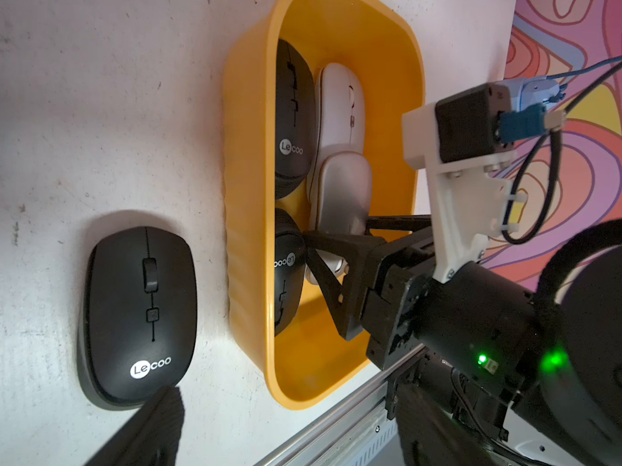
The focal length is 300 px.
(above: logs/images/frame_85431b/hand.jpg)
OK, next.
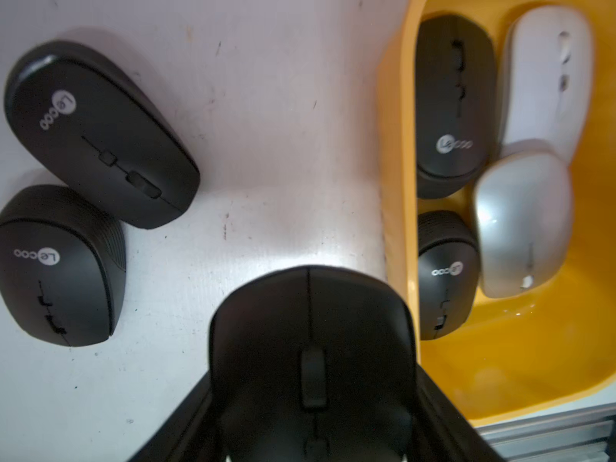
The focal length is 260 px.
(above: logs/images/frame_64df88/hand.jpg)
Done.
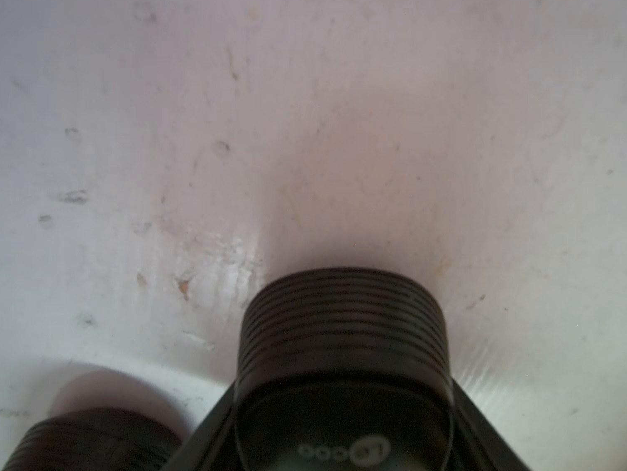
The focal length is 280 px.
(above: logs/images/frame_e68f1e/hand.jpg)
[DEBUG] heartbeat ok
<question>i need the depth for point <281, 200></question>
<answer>7.5 cm.</answer>
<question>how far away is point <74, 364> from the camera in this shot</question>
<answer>10.3 cm.</answer>
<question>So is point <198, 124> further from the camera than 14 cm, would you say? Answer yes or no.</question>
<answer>No.</answer>
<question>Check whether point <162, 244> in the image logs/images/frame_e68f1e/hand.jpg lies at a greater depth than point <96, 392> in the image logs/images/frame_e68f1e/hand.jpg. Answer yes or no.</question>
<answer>No.</answer>
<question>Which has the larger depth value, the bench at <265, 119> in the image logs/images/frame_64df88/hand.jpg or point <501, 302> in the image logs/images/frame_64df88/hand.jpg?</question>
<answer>Point <501, 302> in the image logs/images/frame_64df88/hand.jpg.</answer>
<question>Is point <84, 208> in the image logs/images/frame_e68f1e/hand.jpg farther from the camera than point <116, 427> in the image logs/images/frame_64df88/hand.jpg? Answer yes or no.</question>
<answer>No.</answer>
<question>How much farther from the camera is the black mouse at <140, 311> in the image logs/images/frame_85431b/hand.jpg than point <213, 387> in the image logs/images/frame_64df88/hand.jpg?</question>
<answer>7.9 cm.</answer>
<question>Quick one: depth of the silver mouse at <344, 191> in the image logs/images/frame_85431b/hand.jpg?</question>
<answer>24.4 cm.</answer>
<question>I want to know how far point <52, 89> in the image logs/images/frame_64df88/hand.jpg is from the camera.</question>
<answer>12.1 cm.</answer>
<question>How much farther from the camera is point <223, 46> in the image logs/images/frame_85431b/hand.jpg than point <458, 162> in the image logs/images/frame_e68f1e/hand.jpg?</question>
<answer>11.6 cm.</answer>
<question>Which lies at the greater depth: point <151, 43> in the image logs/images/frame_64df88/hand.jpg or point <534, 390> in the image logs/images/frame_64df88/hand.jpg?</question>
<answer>Point <534, 390> in the image logs/images/frame_64df88/hand.jpg.</answer>
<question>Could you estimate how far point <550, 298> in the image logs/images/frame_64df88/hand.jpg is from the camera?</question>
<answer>21.4 cm.</answer>
